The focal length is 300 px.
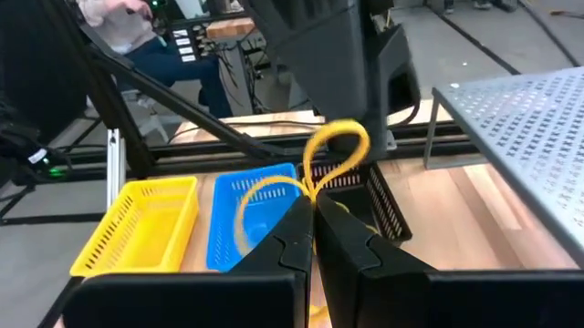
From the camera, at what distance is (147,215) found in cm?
45.5

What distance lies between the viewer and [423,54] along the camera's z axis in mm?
2794

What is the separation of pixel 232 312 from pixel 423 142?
0.507 meters

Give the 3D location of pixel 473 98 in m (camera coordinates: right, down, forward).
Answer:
(0.216, -0.074, 0.350)

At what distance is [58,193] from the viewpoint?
6.435 ft

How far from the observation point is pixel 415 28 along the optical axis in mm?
3375

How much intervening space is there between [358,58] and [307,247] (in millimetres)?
62

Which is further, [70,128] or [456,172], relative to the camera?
[70,128]

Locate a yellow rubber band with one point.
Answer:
(310, 173)

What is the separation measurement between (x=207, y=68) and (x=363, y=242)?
65.05 inches

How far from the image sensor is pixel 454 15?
3.564 meters

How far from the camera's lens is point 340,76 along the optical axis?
0.311ft

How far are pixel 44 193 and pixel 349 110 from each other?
2540 mm

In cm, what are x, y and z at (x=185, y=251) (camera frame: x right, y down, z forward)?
(-14.3, 12.4, 40.4)

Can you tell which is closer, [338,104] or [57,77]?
[338,104]

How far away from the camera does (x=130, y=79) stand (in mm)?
425

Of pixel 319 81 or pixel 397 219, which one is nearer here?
pixel 319 81

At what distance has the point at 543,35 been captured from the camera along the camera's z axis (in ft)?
9.066
